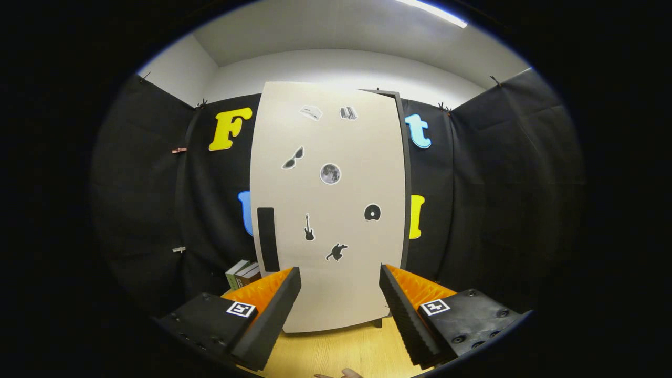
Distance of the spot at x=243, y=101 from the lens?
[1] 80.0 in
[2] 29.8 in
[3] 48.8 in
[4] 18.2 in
[2]
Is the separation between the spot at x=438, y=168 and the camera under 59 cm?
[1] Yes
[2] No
[2]
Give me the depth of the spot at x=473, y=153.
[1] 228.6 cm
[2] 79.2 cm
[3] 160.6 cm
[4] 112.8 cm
[2]
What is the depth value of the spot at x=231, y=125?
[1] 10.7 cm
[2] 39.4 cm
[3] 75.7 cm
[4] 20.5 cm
[3]
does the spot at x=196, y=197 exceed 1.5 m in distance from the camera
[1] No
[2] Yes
[1]
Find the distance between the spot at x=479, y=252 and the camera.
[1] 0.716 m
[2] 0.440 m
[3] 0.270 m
[1]
